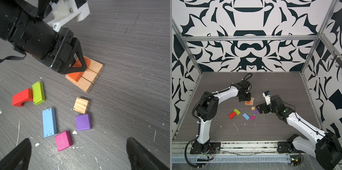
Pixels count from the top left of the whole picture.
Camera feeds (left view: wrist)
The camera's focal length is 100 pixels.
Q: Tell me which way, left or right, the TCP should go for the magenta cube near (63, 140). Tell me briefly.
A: Left, that's it.
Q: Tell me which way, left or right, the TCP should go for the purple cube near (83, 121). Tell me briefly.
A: Right, that's it.
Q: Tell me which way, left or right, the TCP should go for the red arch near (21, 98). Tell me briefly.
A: Left, that's it.
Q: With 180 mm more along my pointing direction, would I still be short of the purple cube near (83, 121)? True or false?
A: false
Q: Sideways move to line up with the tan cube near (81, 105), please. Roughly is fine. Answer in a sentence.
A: My estimate is 6 mm right.
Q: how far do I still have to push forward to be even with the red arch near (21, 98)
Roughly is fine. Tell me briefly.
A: Still 180 mm.
